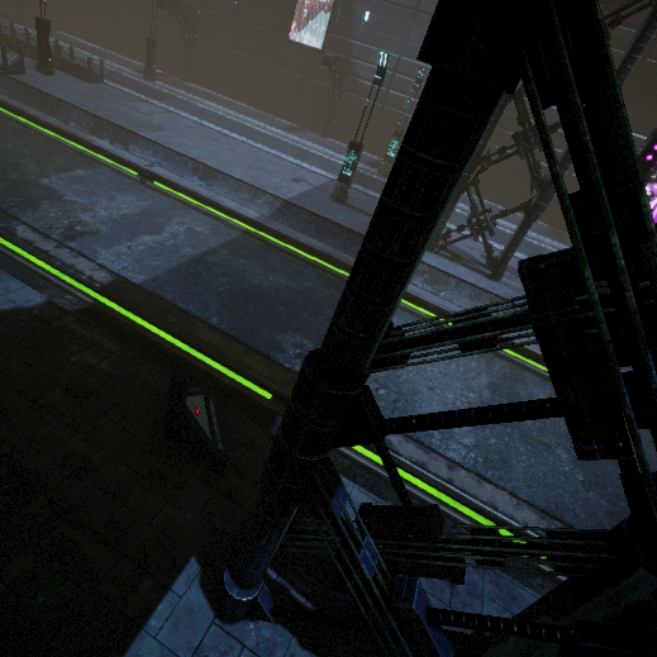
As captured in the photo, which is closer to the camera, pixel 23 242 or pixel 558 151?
pixel 23 242

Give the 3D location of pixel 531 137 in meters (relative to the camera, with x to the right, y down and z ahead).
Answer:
(6.34, -6.06, 12.89)

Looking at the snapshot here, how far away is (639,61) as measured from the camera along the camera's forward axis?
68.9ft

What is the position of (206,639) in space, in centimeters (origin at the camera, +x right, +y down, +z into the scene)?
(-129, 326, 438)

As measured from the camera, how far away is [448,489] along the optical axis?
7.56m

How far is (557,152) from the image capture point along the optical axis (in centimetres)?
2392

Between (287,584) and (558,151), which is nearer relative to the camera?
(287,584)

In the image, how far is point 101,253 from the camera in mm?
10854

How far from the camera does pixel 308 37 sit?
25.4 metres

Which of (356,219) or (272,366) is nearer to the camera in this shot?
(272,366)

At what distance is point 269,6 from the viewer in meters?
25.6

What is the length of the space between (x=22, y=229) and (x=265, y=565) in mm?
9916

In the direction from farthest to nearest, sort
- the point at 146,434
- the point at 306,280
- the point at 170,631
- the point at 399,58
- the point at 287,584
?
the point at 399,58 → the point at 306,280 → the point at 146,434 → the point at 287,584 → the point at 170,631

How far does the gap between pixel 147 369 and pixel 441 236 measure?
11955 mm

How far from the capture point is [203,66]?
28.9 m

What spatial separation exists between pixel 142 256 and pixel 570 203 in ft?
38.6

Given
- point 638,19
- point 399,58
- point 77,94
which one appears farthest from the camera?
point 399,58

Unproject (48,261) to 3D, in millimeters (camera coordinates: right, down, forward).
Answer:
(-6528, -1577, 8923)

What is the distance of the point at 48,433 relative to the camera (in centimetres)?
544

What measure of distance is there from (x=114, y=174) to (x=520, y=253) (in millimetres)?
17936

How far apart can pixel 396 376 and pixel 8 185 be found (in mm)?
13466

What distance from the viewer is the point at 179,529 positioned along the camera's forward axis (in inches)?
201

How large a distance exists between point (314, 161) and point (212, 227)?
32.2ft
